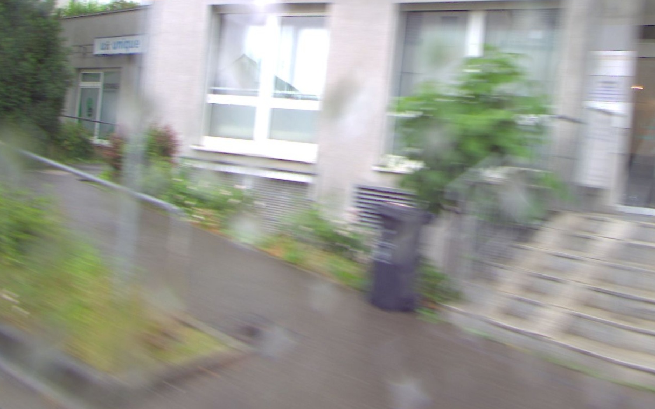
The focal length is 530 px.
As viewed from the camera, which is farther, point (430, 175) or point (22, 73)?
point (22, 73)

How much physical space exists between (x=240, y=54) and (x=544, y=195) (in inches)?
249

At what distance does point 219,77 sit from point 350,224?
14.8ft

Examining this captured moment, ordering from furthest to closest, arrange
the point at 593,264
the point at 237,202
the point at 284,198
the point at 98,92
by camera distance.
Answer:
the point at 98,92, the point at 284,198, the point at 237,202, the point at 593,264

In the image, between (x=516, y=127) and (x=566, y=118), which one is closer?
(x=516, y=127)

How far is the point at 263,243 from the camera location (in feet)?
21.2

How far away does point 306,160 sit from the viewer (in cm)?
832

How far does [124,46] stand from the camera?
17.8m

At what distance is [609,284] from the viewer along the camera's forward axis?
440cm

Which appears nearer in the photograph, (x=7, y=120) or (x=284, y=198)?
(x=284, y=198)

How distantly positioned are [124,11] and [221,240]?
14925mm

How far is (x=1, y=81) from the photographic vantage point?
9651 millimetres

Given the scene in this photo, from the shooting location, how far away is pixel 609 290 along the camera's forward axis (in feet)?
14.2

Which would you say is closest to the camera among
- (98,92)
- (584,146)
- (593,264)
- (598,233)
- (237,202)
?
(593,264)

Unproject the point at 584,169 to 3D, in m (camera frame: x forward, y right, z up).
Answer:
(5.70, 2.90, 0.38)

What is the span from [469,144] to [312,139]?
398cm

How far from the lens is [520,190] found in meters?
5.40

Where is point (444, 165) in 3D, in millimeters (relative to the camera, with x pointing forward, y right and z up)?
(5337, 1205, 383)

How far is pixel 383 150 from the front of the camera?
779cm

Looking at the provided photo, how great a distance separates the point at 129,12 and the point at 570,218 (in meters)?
17.3

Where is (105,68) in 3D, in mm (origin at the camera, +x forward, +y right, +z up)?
(19706, -7792, 4678)

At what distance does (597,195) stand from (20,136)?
31.0ft

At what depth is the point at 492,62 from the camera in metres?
5.84
